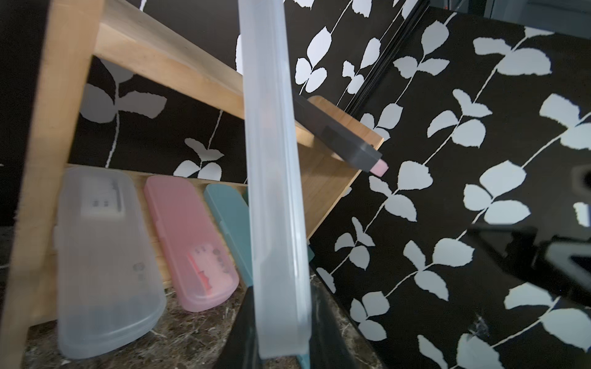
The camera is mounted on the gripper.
Give me the depth of the point at (303,280). In metres, please. 0.071 metres.
What is the distance between the point at (392,279) and the point at (454,253), measured point to point? In metres, please. 0.200 metres.
What's the z-distance of the point at (454,253) from the camera? In metres, please. 0.612 metres.
Need depth of the point at (144,298) from the camera. In metres, please. 0.196 metres.
